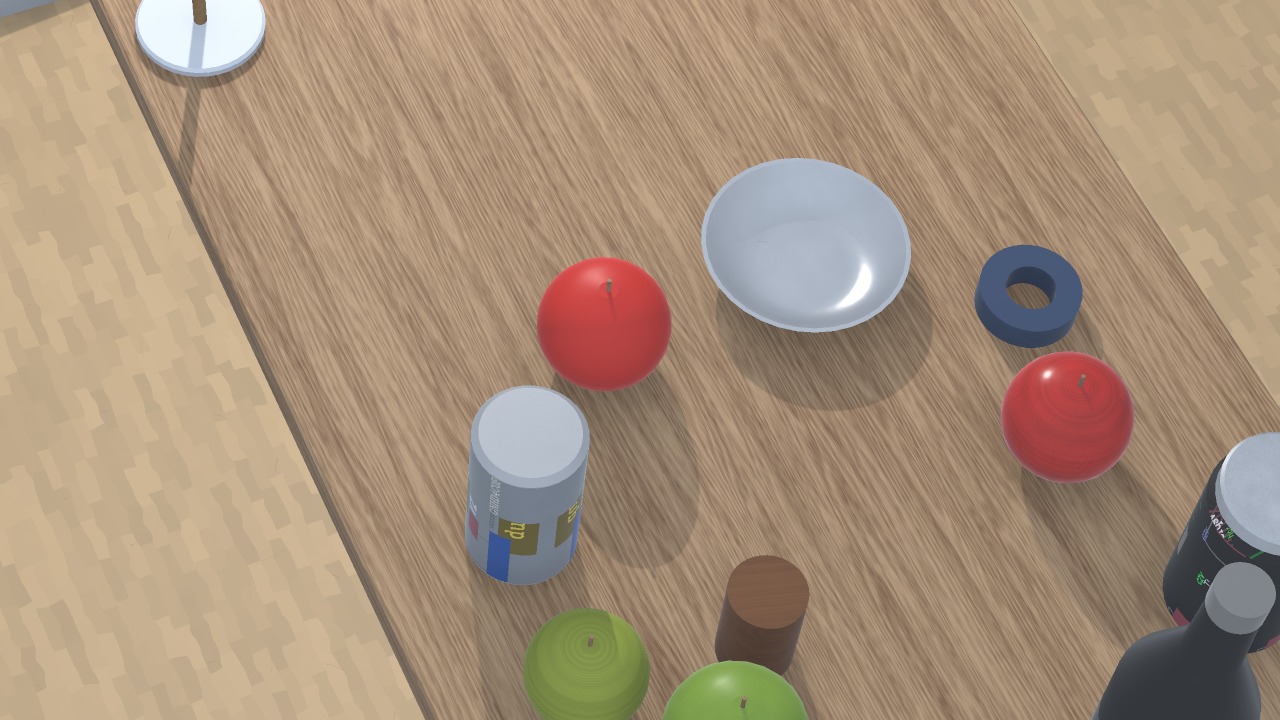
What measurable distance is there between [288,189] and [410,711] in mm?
942

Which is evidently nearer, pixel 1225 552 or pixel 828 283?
pixel 1225 552

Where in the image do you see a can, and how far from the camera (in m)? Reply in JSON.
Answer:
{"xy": [525, 484], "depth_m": 1.599}

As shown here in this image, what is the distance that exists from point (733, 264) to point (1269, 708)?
1.389 feet

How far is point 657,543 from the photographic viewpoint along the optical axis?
1.723 meters

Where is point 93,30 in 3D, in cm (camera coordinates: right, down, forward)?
(-57.3, -34.5, 306.2)

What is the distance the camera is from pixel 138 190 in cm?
295.9

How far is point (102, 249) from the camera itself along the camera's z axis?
2917 mm

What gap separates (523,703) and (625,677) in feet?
0.260

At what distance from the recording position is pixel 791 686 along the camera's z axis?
1618 mm

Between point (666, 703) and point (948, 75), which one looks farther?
point (948, 75)

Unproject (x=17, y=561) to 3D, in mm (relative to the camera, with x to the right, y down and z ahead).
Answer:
(-580, 188, 2725)

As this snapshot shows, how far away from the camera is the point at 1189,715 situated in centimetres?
145.1

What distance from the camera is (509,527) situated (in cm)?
164.0

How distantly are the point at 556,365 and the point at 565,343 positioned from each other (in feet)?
0.071

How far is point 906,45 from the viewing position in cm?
193.8

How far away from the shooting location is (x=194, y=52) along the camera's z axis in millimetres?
1878
